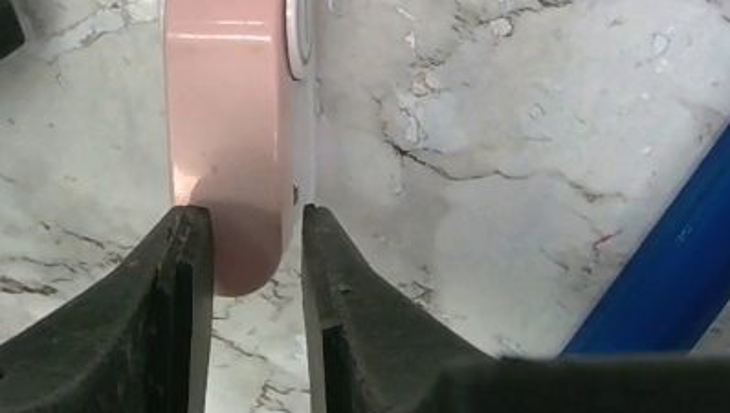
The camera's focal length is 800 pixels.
[request] Checking: how far is the spot at pixel (332, 28) from my camera right now in m?
[reply] Roughly 0.172 m.
[request] Is the camera more than 0.3 m away from the spot at pixel (266, 19)? Return a boolean.
[reply] False
[request] The spot at pixel (290, 100) or the spot at pixel (32, 134): which one is nearer the camera?
[reply] The spot at pixel (290, 100).
[request] depth of the spot at pixel (248, 11)
[m]
[reply] Roughly 0.139 m.
